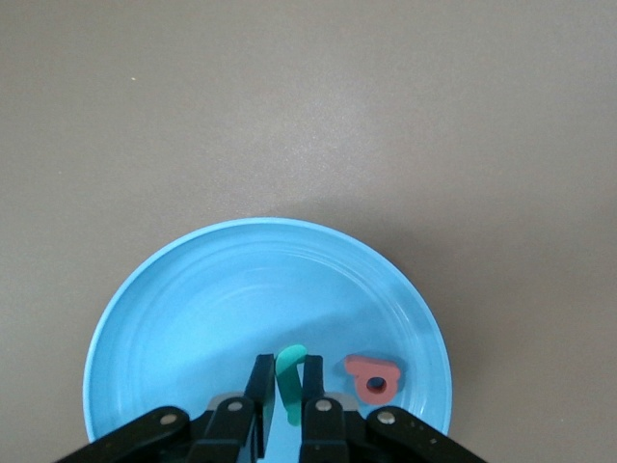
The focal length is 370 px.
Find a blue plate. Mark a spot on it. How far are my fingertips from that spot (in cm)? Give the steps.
Where the fingertips would meet: pixel (288, 377), depth ≈ 16.4 cm
Blue plate: pixel (238, 289), depth ≈ 21.5 cm
Forward = object depth - fingertip depth = 21.5 - 16.4 = 5.1 cm
Right of the fingertips ≈ -3.2 cm
Down from the fingertips ≈ -3.1 cm
Total distance = √(forward² + right² + down²) = √(5.1² + (-3.2)² + (-3.1)²) = 6.8 cm
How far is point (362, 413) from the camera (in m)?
0.219
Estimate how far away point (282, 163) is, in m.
0.216
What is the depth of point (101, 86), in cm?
21.1
